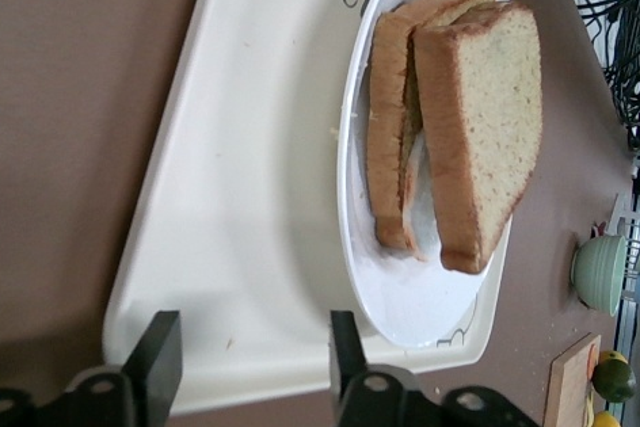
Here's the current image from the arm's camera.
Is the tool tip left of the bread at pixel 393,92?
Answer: Yes
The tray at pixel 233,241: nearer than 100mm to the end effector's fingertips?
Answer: Yes
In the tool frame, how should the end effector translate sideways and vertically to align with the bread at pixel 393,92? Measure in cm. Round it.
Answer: 6cm to the right and 8cm up
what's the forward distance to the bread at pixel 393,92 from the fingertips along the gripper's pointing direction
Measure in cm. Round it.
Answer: 8cm
